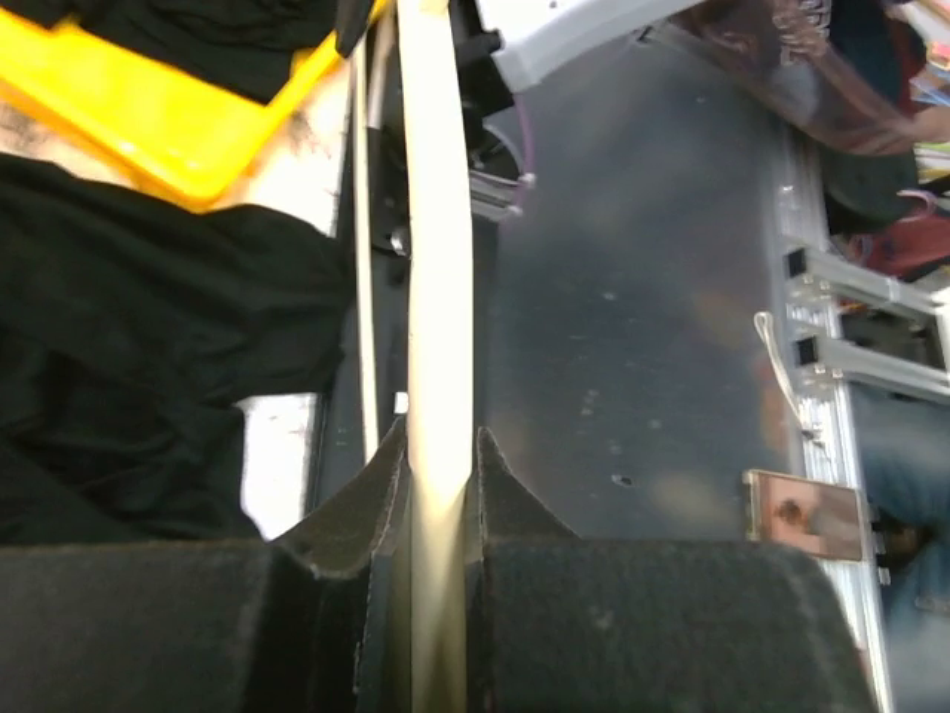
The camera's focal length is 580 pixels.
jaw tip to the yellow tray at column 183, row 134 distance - 37.9 centimetres.
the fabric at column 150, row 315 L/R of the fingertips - Left.
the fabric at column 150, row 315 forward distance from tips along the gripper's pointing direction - 16.6 centimetres.
